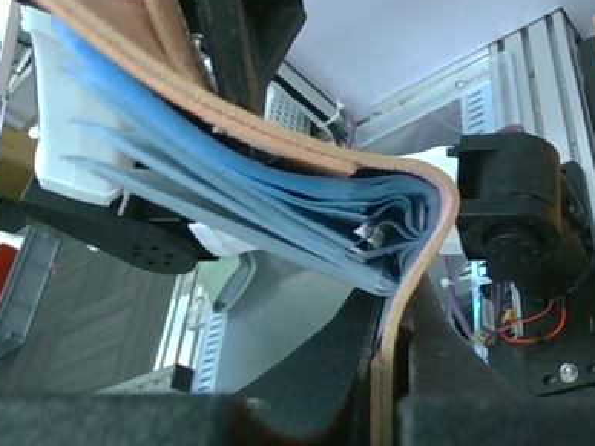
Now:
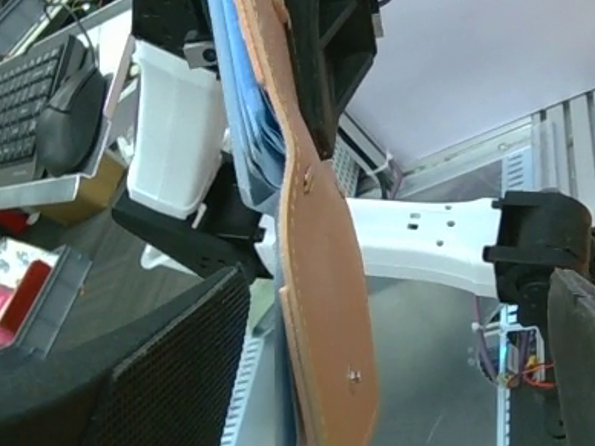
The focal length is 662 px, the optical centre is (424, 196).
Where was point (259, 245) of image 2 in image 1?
[194, 226]
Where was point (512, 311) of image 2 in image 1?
[482, 264]
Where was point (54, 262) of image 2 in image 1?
[20, 245]
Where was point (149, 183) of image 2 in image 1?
[61, 168]
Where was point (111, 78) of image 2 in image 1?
out of view
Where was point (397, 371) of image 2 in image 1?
hidden
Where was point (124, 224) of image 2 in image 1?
[37, 214]
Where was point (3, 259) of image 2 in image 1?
out of view
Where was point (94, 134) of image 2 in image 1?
out of view
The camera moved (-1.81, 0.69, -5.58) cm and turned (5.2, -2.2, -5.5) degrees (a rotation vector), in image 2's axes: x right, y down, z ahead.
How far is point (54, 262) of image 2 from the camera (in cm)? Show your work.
Match in image 1: (20, 245)
Lens distortion: small
Corrected for the turn = (20, 245) rotated by (-5.2, 2.2, 5.5) degrees = (45, 267)
Parallax in x = 45 - 54 = -9 px, too small to triangulate
Depth ~ 337.3 cm
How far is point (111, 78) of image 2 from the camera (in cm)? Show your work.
Match in image 1: out of view, so can't triangulate
Depth ~ 56.6 cm
